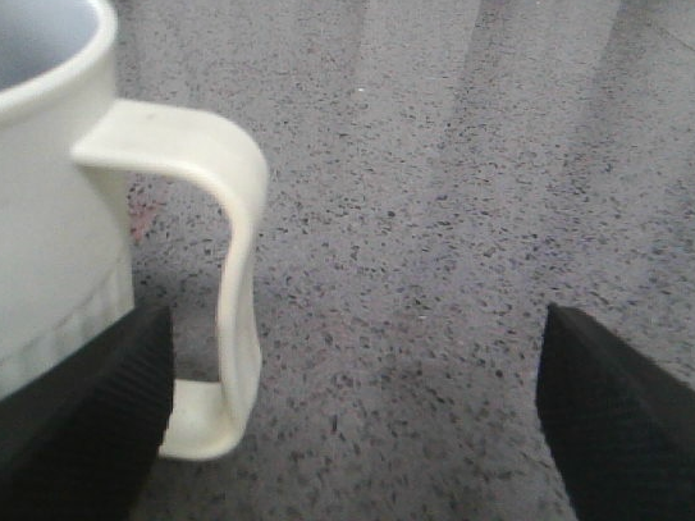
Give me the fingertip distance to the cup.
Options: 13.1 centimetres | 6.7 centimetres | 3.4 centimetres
6.7 centimetres
